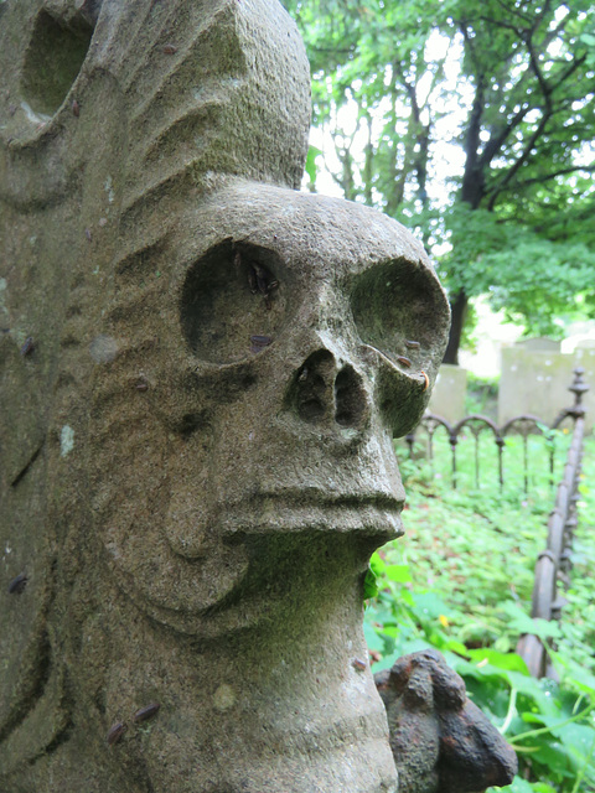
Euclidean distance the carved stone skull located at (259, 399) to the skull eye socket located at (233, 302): 51 mm.
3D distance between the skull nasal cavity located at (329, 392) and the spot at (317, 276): 52 mm.
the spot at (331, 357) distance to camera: 384 mm.
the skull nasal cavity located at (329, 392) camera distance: 386 mm.
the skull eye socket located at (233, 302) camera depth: 411 mm.
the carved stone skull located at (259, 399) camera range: 391 mm.
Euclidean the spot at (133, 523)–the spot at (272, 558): 68 mm.
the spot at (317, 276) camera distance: 392 mm.
